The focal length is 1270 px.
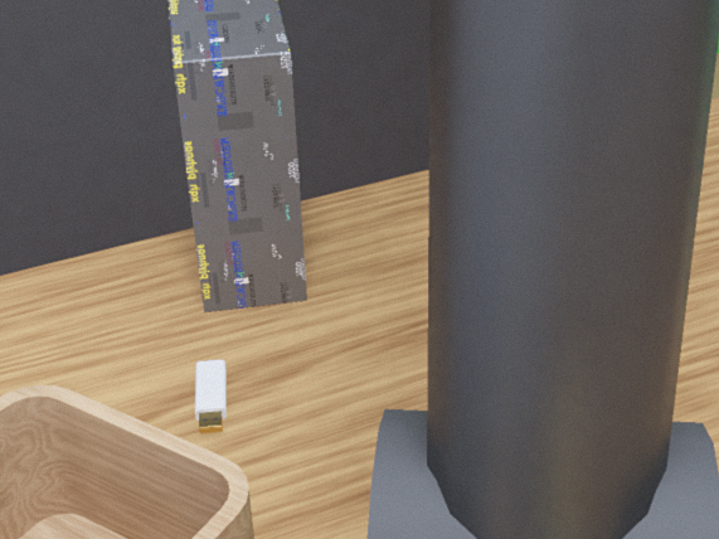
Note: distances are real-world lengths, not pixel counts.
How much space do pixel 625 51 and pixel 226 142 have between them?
41.5 centimetres

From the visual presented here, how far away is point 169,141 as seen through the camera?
1.128 meters

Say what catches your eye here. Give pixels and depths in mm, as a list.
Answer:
- plug (210, 396): 679 mm
- box (239, 147): 694 mm

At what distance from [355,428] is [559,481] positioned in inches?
12.29

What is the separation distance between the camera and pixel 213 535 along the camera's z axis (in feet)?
1.658

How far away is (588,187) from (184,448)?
0.929 feet

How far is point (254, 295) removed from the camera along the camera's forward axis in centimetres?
75.1

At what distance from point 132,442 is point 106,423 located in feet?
0.049

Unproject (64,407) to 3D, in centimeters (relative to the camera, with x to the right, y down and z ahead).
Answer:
(-13.2, 6.2, 57.6)

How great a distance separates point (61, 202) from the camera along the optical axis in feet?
3.667

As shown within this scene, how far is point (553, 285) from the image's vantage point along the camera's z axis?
331 mm

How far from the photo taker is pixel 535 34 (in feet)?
0.981

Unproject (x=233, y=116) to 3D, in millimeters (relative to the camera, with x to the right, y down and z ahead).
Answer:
(-68, -82, 682)

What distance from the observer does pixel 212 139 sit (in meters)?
0.688

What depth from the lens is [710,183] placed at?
85.5cm
